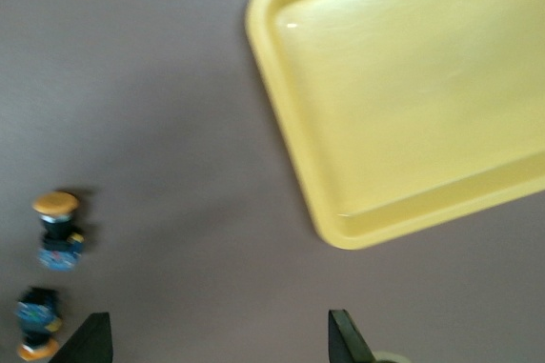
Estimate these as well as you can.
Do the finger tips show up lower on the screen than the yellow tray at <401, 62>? Yes
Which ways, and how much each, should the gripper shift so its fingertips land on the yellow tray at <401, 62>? Right 0.156 m, up 0.149 m, forward 0.187 m
